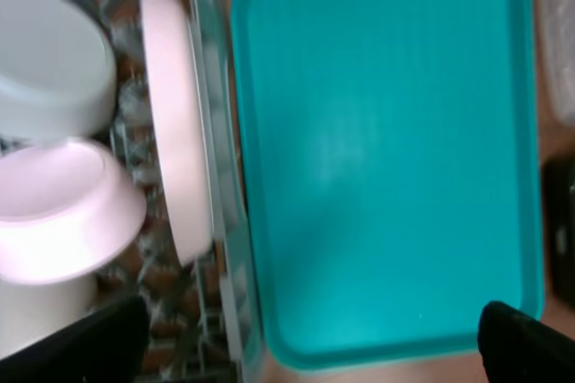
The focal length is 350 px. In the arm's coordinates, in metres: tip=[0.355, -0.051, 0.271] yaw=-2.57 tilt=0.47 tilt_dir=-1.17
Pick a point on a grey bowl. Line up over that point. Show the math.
Grey bowl: at (37, 64)
Where the gripper would land: (291, 226)
Error right in the picture ≈ -0.180 m
Error up in the picture ≈ 0.120 m
Picture right, in the arm's axes = (cos(yaw), sin(yaw)) = (cos(-2.57), sin(-2.57)) = (-0.841, -0.541)
Picture up, in the arm's axes = (-sin(yaw), cos(yaw)) = (0.541, -0.841)
Move = error right × picture right + error up × picture up = -0.180 × (-0.841, -0.541) + 0.120 × (0.541, -0.841) = (0.216, -0.004) m
Goal = tip + move = (0.355, -0.051) + (0.216, -0.004) = (0.571, -0.055) m
Distance to move = √(0.216² + (-0.004)²) = 0.216 m
Already lined up (within 0.02 m)? 0.216 ≥ 0.02, so no
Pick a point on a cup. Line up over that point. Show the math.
Cup: at (21, 319)
Where the gripper would land: (291, 226)
Error right in the picture ≈ -0.195 m
Error up in the picture ≈ -0.060 m
Picture right, in the arm's axes = (cos(yaw), sin(yaw)) = (cos(-2.57), sin(-2.57)) = (-0.841, -0.541)
Picture up, in the arm's axes = (-sin(yaw), cos(yaw)) = (0.541, -0.841)
Move = error right × picture right + error up × picture up = -0.195 × (-0.841, -0.541) + (-0.060) × (0.541, -0.841) = (0.132, 0.156) m
Goal = tip + move = (0.355, -0.051) + (0.132, 0.156) = (0.487, 0.105) m
Distance to move = √(0.132² + 0.156²) = 0.204 m
Already lined up (within 0.02 m)? 0.204 ≥ 0.02, so no
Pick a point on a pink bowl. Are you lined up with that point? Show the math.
Pink bowl: at (53, 218)
Where the gripper would land: (291, 226)
Error right in the picture ≈ -0.160 m
Error up in the picture ≈ 0.015 m
Picture right, in the arm's axes = (cos(yaw), sin(yaw)) = (cos(-2.57), sin(-2.57)) = (-0.841, -0.541)
Picture up, in the arm's axes = (-sin(yaw), cos(yaw)) = (0.541, -0.841)
Move = error right × picture right + error up × picture up = -0.160 × (-0.841, -0.541) + 0.015 × (0.541, -0.841) = (0.143, 0.074) m
Goal = tip + move = (0.355, -0.051) + (0.143, 0.074) = (0.498, 0.023) m
Distance to move = √(0.143² + 0.074²) = 0.161 m
Lined up (within 0.02 m)? 0.161 ≥ 0.02, so no
